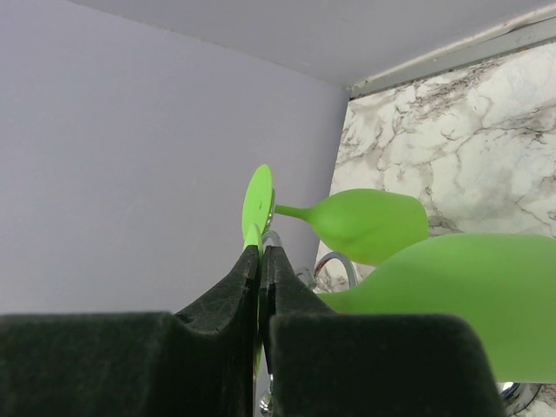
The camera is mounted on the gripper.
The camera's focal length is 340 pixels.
Do you think pixel column 310, row 69 or the held bowl at column 460, row 296 is closer to the camera?
Options: pixel column 310, row 69 | the held bowl at column 460, row 296
the held bowl at column 460, row 296
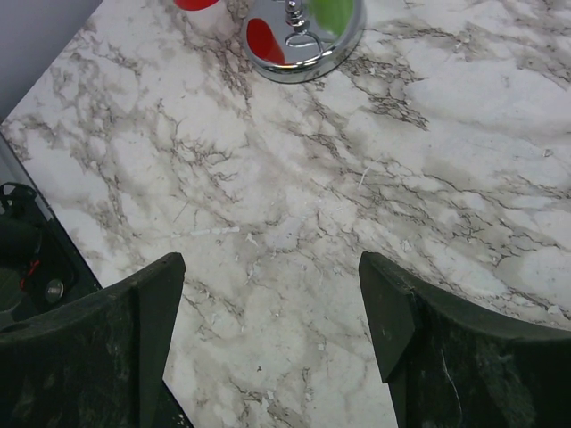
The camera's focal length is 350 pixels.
Do you think pixel column 159, row 160 or pixel column 393, row 326 is closer to the camera?
Options: pixel column 159, row 160 | pixel column 393, row 326
pixel column 393, row 326
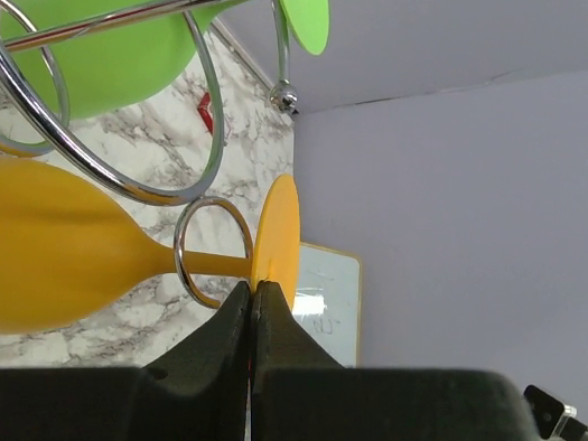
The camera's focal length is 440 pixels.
Do you think pixel column 274, row 0 or pixel column 282, row 186 is closer to the camera?
Options: pixel column 282, row 186 | pixel column 274, row 0
pixel column 282, row 186
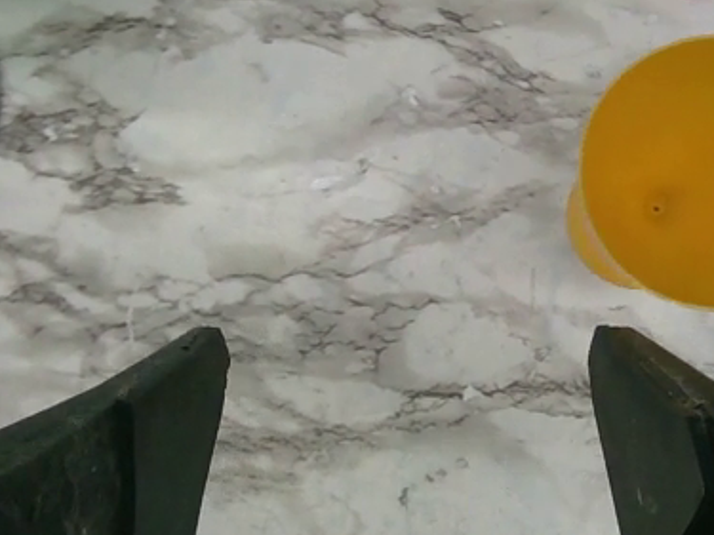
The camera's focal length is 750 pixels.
Do you think pixel column 56, row 48 or pixel column 27, row 454 is closer to the camera?
Options: pixel column 56, row 48 | pixel column 27, row 454
pixel column 27, row 454
